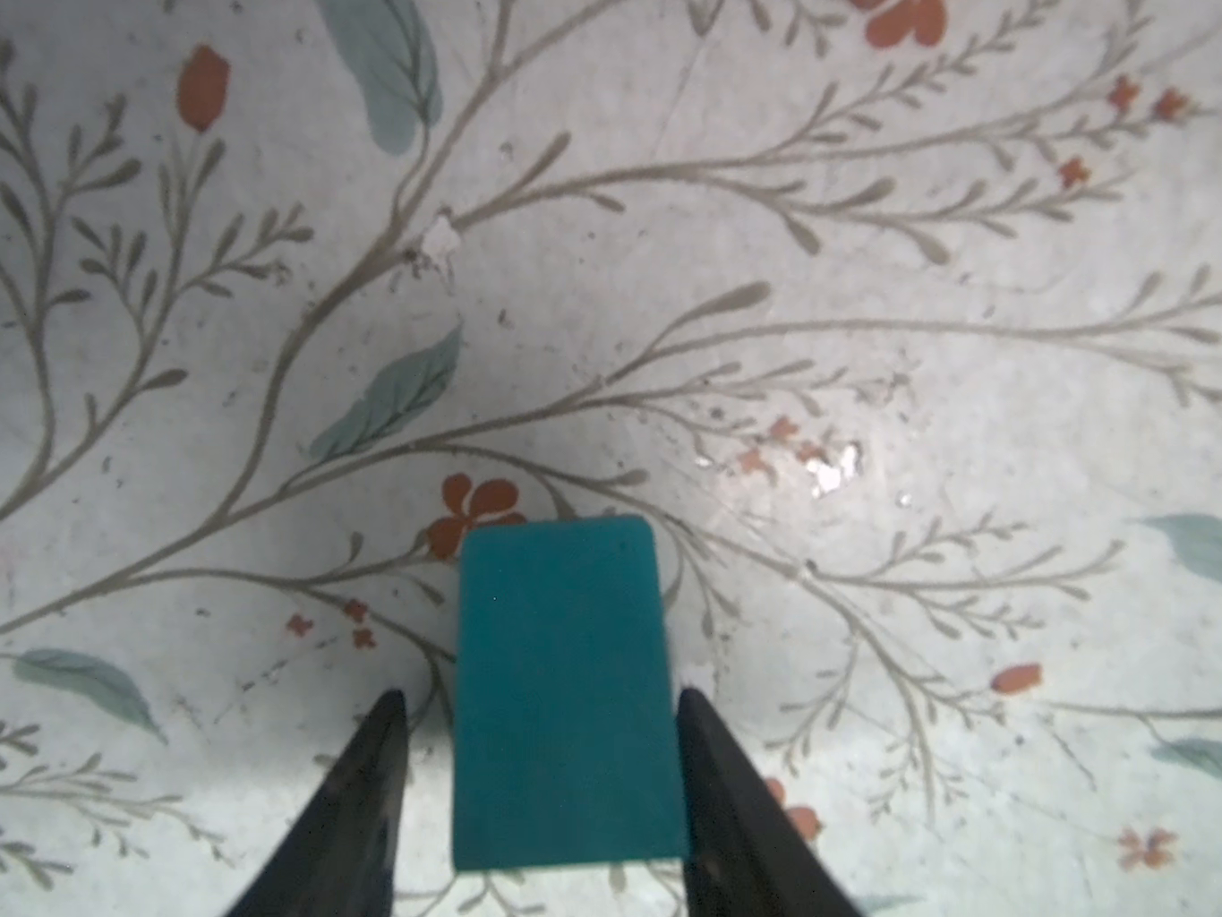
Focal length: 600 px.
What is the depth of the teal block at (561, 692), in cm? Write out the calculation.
Actual size ≈ 2.8 cm
Edge pixels: (456, 699), (670, 686)
Size in the image = √((670 − 456)² + (699 − 686)²) = 214 px
Depth = focal length × actual size / size in the image = 600 × 2.8 / 214 = 7.9 cm
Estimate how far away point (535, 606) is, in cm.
8.5
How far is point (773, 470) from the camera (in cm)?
9.1
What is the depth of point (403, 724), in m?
0.092
